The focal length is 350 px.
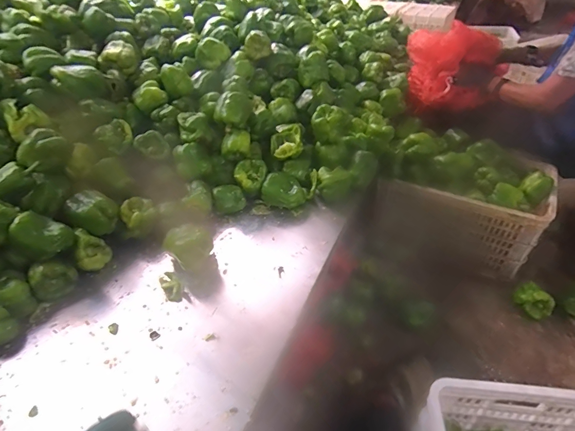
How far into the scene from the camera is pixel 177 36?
3.507 ft

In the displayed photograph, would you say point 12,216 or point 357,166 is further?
point 357,166

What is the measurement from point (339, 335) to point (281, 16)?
108.4cm

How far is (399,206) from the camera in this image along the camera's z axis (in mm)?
1114

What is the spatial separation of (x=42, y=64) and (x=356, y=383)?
3.565ft

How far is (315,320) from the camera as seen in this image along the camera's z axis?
1.040 metres

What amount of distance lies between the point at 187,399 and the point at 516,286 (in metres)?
1.105

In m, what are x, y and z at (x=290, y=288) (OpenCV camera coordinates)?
(0.006, 0.147, 0.702)

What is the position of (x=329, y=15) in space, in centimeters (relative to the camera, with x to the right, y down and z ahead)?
(19.1, -91.4, 159.6)

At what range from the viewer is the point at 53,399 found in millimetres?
556

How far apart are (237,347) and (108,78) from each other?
715mm

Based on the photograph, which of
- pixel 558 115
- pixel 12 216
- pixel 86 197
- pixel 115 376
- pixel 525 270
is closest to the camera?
pixel 115 376

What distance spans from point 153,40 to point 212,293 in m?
0.790

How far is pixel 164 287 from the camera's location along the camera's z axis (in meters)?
0.701

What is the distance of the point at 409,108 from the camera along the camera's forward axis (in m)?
1.397

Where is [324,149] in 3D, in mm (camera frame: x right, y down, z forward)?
(100, -181, 955)

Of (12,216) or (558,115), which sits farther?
(558,115)

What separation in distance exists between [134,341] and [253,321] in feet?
0.706

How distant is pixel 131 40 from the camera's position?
3.145ft

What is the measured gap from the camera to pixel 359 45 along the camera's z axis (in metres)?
1.289

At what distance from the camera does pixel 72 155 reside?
76.1 centimetres

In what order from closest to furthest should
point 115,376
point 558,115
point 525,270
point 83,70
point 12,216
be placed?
point 115,376 → point 12,216 → point 83,70 → point 558,115 → point 525,270

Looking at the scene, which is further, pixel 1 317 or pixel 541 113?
pixel 541 113
